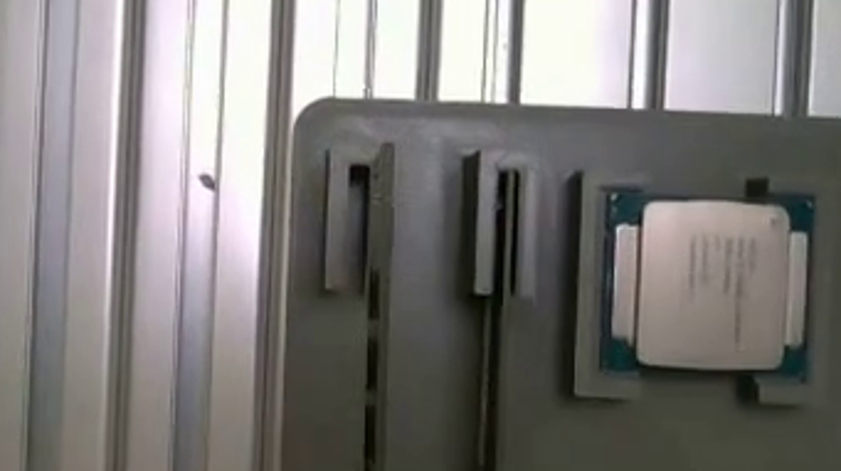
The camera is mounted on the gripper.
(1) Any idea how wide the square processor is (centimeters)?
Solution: 5.2 cm
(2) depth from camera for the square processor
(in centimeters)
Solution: 24.2 cm
